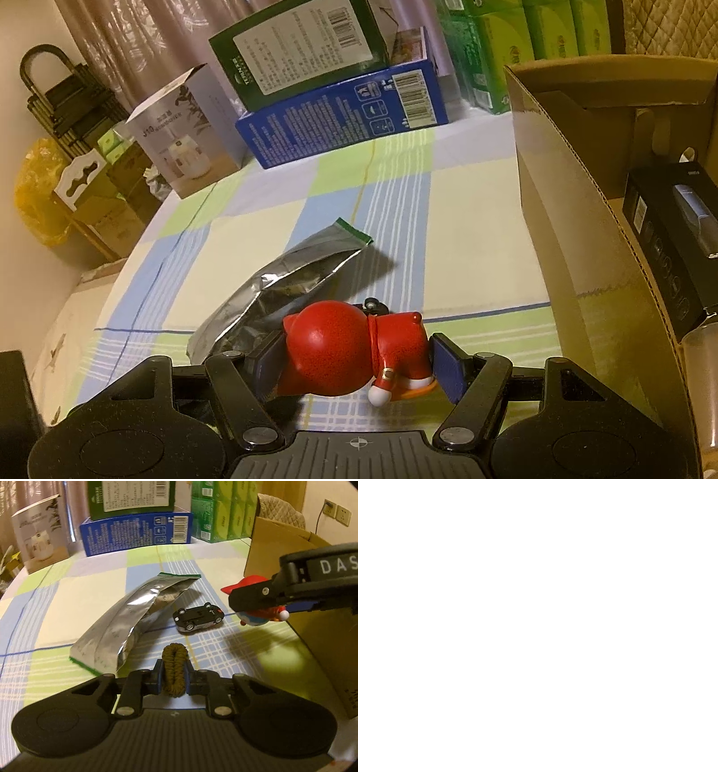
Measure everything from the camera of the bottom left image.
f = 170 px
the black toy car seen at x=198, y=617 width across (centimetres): 3
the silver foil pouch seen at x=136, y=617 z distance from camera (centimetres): 16
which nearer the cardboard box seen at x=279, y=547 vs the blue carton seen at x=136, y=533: cardboard box
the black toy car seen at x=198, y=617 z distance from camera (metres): 0.20
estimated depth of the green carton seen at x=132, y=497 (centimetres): 29
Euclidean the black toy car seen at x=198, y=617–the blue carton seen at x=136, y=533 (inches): 11
